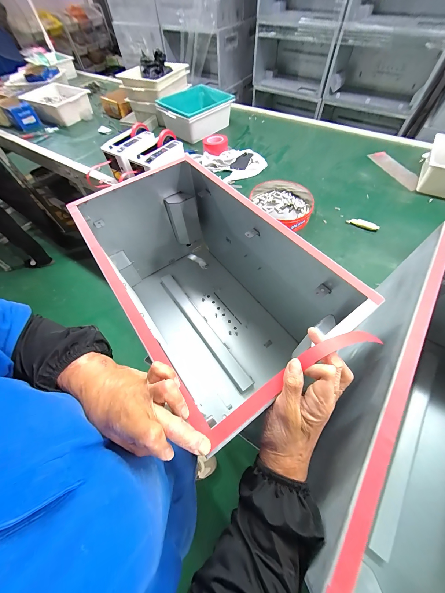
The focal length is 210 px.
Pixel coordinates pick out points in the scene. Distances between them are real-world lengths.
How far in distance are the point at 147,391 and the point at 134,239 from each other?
21.28 inches

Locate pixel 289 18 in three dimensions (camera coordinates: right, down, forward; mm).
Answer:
(408, -1704, 1308)

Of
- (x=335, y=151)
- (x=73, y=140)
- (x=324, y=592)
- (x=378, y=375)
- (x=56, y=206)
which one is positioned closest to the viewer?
(x=324, y=592)

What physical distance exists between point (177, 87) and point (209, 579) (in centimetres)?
183.7

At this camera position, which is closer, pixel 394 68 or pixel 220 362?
pixel 220 362

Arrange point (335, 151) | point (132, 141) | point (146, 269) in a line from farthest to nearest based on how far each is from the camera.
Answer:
1. point (335, 151)
2. point (132, 141)
3. point (146, 269)

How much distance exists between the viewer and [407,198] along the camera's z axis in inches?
34.33

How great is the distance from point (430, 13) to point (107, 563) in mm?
2165

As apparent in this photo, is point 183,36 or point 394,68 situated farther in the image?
point 183,36

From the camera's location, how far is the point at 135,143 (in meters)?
0.897

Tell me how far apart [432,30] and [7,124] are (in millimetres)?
2438

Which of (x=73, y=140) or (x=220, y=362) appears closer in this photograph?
(x=220, y=362)

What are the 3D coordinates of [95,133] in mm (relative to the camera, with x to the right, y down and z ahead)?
(-730, -939, 1229)

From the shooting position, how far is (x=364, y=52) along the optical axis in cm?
128.0

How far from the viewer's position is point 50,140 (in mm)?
1257

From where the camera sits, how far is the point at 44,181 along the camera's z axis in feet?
6.560

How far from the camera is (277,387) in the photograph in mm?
241

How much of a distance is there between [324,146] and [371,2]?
79.9 centimetres

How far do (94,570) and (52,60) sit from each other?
277.9 cm

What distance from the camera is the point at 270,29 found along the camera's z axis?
136.6 cm

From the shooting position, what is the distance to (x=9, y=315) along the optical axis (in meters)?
0.273

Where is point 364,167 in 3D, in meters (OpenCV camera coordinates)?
(0.669, -0.607, 1.003)

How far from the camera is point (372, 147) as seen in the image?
1042 mm
